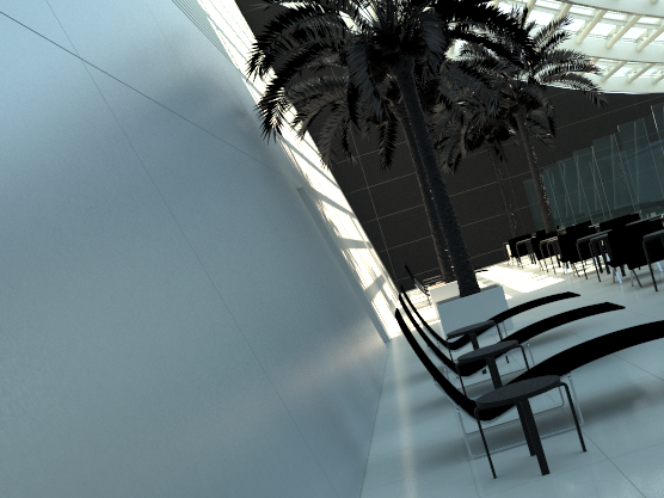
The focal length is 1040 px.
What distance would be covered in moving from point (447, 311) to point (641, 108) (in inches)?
1072

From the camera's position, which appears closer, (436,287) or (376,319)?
(376,319)

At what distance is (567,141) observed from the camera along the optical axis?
39.9 m

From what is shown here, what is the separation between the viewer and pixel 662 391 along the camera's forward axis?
24.8 ft

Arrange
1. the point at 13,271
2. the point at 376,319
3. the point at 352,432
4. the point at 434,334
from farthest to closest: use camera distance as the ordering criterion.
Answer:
1. the point at 376,319
2. the point at 434,334
3. the point at 352,432
4. the point at 13,271

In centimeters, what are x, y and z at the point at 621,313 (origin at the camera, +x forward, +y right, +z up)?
(1292, 365, -80)

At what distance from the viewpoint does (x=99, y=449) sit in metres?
3.27

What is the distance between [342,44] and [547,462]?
626 inches

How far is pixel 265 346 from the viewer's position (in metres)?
6.97

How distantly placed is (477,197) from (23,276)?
37275 millimetres

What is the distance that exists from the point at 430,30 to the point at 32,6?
28.8ft

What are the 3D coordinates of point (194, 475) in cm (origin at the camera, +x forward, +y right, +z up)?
(399, -53, -87)

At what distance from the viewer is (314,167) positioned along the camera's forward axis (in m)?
28.9

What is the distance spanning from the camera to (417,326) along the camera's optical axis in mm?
10226

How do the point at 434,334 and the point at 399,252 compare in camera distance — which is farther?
the point at 399,252

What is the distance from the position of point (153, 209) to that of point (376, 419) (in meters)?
5.03

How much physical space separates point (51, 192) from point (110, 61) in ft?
10.8

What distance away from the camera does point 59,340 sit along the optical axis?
3.49 meters

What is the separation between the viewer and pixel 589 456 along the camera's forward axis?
629 cm

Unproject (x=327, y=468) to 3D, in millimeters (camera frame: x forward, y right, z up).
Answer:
(6621, -31, -1414)

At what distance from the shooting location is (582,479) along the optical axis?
5.82 meters

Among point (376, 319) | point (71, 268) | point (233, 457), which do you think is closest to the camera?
point (71, 268)
